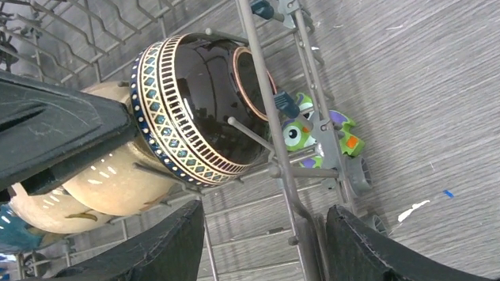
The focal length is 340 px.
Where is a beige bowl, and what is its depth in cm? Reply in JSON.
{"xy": [52, 211], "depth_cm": 30.0}
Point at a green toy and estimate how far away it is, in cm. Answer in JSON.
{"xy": [299, 140], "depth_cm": 28.9}
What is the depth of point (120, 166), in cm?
24.9
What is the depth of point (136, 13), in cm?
41.0
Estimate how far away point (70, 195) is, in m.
0.29
